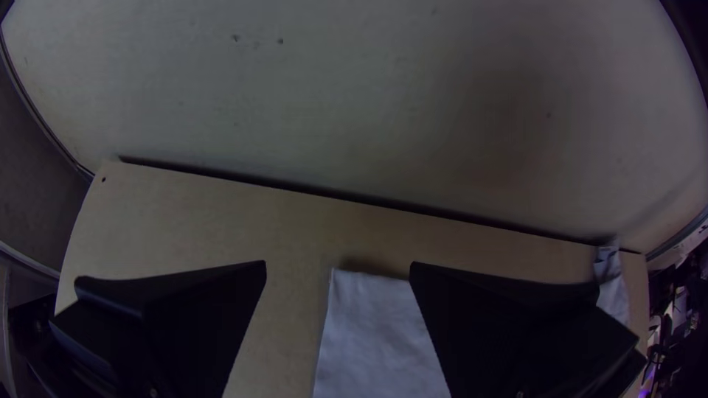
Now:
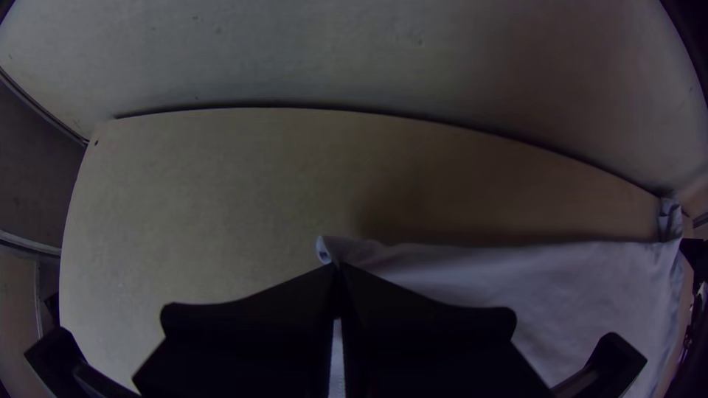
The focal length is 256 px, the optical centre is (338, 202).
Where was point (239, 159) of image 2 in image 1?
[244, 225]
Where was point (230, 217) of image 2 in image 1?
hidden
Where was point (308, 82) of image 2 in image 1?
[298, 170]
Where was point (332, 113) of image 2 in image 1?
[314, 196]
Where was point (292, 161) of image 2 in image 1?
[284, 231]
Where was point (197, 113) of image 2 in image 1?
[206, 179]
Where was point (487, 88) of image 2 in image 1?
[429, 182]
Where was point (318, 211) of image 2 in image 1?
[303, 268]
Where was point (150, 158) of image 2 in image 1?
[164, 210]
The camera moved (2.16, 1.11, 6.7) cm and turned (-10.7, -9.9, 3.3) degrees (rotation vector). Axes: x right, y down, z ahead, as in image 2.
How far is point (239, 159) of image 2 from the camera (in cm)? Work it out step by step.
Match in image 1: (244, 225)
Lens distortion: small
Corrected for the turn = (244, 225) rotated by (10.7, 9.9, -3.3) degrees = (292, 181)
Disparity in x = 292 - 239 = 53 px
Pixels from centre = 292 - 338 = -46 px
Depth = (focal length * move right - pixels from centre * move ahead) / disparity = (256 * 2.16 - (-46) * 6.7) / 53 = (552.96 - (-308.2)) / 53 = 861.16 / 53 = 16.2 cm
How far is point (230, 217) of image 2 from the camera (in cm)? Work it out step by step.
Match in image 1: hidden, so can't triangulate
Depth ≈ 14.8 cm
